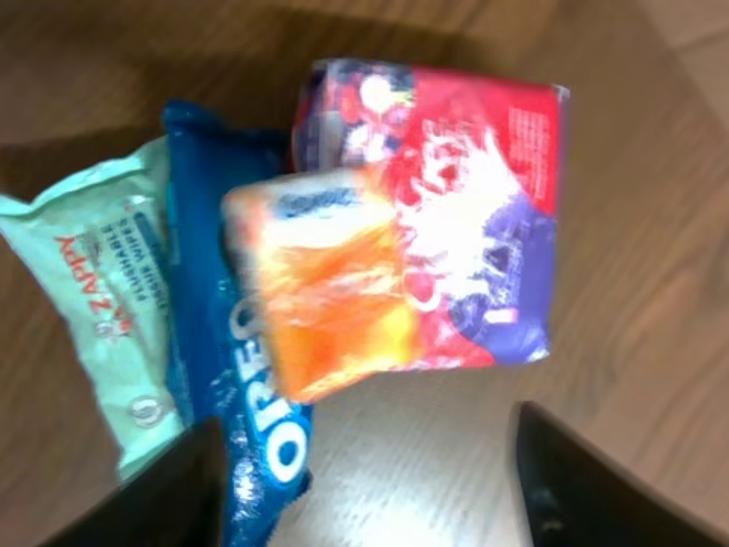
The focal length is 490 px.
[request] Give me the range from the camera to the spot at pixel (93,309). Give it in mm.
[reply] roughly 188 millimeters
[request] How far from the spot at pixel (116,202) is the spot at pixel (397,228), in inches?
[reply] roughly 4.4 inches
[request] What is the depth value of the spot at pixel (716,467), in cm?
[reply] roughly 36.7 centimeters
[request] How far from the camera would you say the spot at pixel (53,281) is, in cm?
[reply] roughly 18.3 centimeters
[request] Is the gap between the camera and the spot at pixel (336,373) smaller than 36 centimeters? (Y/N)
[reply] Y
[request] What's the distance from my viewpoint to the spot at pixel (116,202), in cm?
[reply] roughly 19.4 centimeters
